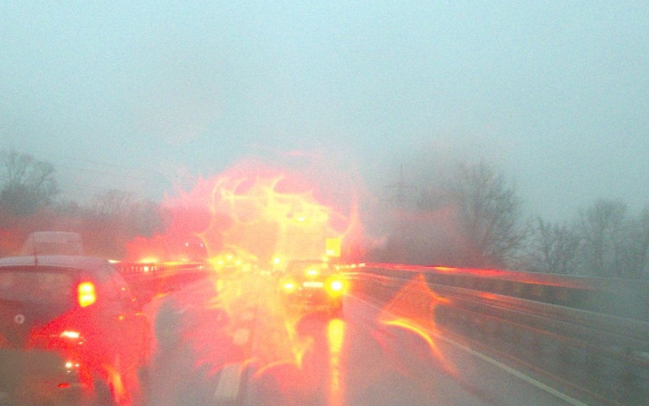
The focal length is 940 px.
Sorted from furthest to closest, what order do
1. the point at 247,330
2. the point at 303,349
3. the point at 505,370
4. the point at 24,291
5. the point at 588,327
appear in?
the point at 303,349 → the point at 247,330 → the point at 505,370 → the point at 588,327 → the point at 24,291

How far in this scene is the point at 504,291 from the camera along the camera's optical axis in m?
18.4

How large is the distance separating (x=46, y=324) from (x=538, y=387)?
6301 mm

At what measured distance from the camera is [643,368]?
1158 centimetres

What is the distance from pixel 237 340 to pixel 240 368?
3.90 m

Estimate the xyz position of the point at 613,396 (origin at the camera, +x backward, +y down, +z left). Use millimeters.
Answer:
(-10042, 1954, -3056)

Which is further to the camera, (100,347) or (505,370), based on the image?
(505,370)

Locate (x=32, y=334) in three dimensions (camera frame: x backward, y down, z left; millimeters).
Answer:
(-7373, 1003, 2345)

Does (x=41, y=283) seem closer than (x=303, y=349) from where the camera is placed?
Yes

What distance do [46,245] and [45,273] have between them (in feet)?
0.85

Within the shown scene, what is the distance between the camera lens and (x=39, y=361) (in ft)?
24.0

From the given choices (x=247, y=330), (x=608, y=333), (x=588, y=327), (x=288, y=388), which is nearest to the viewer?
(x=288, y=388)

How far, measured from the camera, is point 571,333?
14.4 meters

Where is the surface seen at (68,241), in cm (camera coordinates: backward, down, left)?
(-756, 30, 209)

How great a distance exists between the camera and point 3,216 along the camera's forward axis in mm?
7426

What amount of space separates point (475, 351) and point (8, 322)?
9.42m

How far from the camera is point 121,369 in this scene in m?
8.13

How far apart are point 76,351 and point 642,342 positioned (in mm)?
6088

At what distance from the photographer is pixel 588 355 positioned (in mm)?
13308

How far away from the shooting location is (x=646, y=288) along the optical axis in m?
11.4

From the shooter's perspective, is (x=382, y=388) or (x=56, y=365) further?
(x=382, y=388)

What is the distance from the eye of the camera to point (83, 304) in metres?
7.63

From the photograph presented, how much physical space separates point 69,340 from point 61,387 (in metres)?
0.36
